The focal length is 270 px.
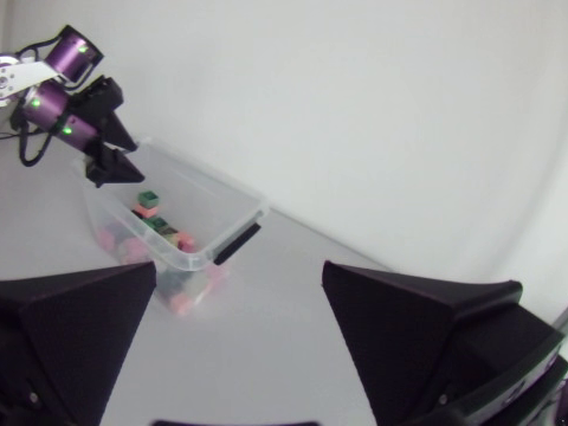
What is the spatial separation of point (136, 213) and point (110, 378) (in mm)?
474

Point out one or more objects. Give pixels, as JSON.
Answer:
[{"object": "container", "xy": [218, 231]}]

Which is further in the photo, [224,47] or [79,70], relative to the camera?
[224,47]

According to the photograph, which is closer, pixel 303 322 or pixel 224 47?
pixel 303 322

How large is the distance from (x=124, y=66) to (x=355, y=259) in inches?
36.76

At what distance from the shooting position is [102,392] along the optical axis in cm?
5.6

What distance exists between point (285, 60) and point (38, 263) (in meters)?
0.668

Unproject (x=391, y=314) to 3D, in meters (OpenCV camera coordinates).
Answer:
(0.032, 0.029, 0.071)

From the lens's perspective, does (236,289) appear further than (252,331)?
Yes

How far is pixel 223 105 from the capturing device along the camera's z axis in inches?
25.56

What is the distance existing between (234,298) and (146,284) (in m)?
0.381

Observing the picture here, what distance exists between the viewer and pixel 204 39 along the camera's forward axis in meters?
0.577

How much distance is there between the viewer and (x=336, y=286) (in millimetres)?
105

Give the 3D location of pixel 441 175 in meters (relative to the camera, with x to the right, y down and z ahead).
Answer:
(0.365, -0.078, 0.536)

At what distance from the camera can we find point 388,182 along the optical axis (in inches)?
23.27

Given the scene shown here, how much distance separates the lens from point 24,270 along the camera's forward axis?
0.984 feet

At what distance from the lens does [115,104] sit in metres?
0.258

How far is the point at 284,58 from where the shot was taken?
1.786 ft
